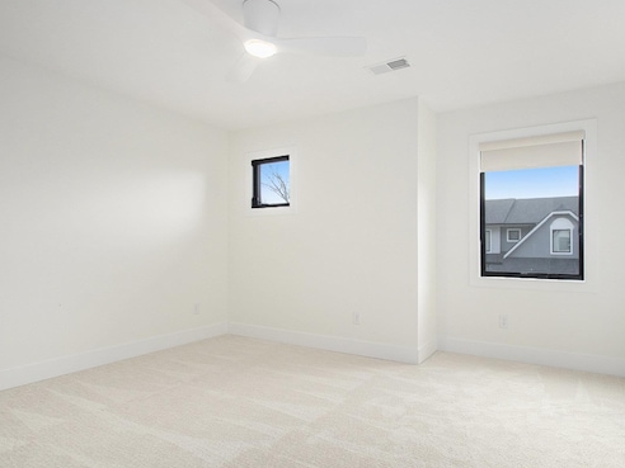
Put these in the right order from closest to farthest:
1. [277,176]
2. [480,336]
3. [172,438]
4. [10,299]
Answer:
[172,438] < [10,299] < [480,336] < [277,176]

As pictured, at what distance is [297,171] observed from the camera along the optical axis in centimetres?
466

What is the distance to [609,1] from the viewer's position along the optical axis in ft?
7.44

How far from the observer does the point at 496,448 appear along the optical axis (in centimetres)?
216

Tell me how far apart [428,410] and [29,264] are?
341 centimetres

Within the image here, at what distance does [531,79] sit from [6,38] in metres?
4.17

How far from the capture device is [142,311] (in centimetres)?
426

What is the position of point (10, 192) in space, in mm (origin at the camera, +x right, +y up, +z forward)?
(-2442, 338, 3323)

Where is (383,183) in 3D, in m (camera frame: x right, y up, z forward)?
(0.74, 0.53, 4.03)

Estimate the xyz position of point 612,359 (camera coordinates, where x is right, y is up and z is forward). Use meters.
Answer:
(2.69, -1.13, 3.33)

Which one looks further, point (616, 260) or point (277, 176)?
point (277, 176)

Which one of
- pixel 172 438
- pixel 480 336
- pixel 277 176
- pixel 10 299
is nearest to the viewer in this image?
pixel 172 438

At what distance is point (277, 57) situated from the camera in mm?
3133

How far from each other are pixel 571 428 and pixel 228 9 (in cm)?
342

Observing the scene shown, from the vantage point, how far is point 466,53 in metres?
2.97

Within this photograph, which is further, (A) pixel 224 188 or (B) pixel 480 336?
(A) pixel 224 188

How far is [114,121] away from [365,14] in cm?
278

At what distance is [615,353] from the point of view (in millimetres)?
3334

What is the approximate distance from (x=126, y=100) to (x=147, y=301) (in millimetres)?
2100

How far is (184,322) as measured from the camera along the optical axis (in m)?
4.70

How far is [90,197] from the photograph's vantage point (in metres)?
3.84

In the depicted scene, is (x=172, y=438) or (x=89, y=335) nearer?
(x=172, y=438)

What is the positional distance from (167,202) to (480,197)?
3.49 metres
